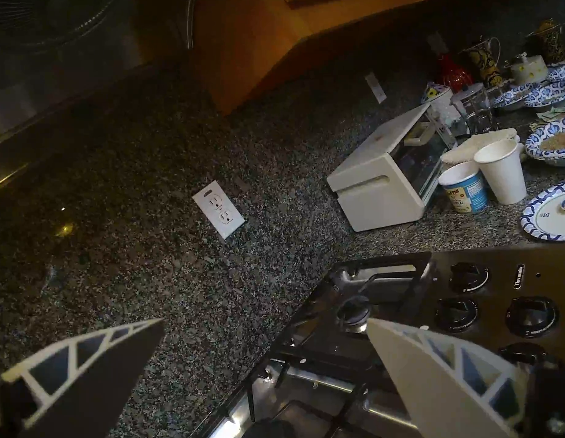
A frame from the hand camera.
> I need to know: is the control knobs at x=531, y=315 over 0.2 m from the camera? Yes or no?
Yes
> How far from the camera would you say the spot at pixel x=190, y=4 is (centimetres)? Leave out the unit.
53.6
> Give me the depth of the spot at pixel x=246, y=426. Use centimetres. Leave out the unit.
43.8
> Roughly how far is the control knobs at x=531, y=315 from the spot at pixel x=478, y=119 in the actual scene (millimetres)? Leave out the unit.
662
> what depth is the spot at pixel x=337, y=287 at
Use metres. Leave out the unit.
0.654
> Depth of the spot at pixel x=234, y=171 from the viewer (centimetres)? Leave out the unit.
67.6
